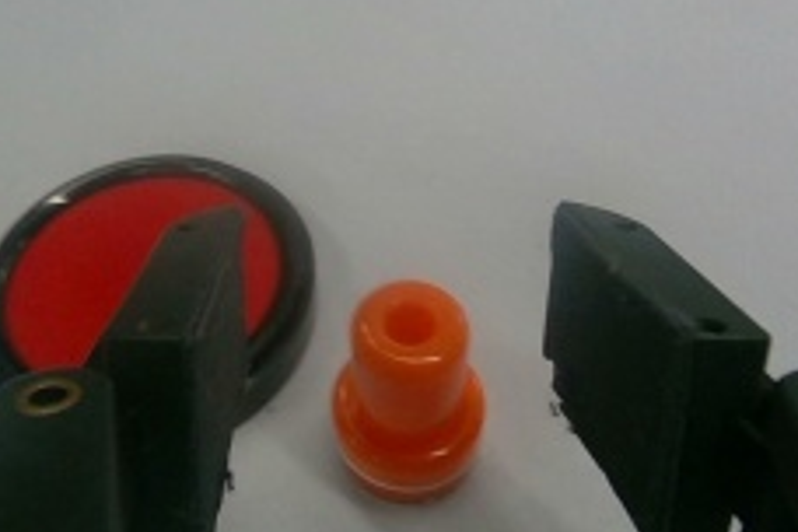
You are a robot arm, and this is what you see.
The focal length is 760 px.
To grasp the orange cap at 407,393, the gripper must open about 25 millimetres.
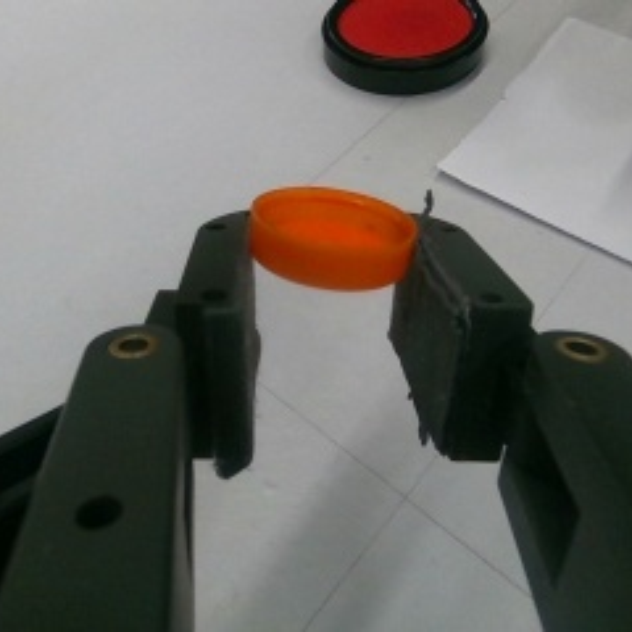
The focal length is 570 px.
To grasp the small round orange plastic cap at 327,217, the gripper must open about 29 millimetres.
